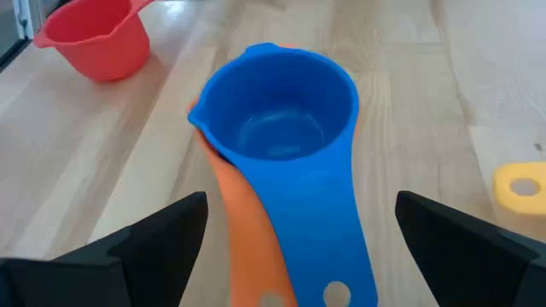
> Checking alignment with the small yellow tag seen at 520,185: does the arm go left or right?
Right
> Report the depth value at the small yellow tag seen at 520,185. Use centimetres.
13.7 cm
